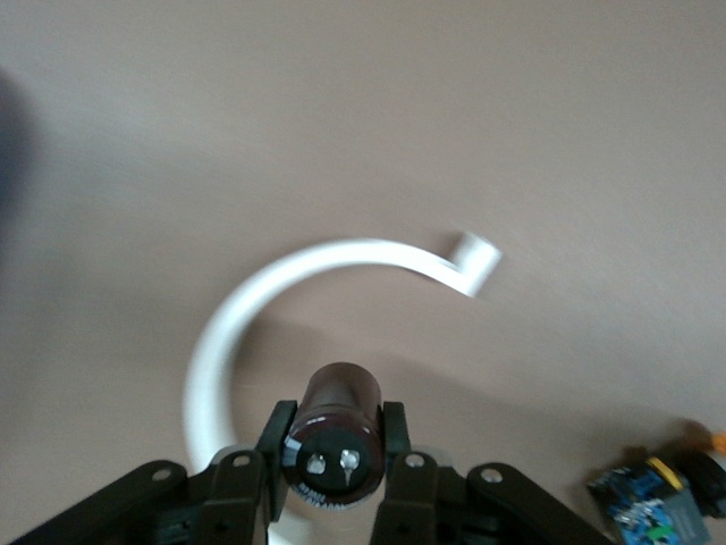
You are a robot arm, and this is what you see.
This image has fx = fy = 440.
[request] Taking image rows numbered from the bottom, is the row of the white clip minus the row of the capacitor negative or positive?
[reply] Positive
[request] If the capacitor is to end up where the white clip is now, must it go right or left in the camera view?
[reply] Left
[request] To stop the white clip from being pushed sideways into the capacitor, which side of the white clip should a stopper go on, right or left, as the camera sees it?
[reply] Right
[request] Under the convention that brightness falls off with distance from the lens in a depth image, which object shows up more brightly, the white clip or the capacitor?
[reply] The capacitor
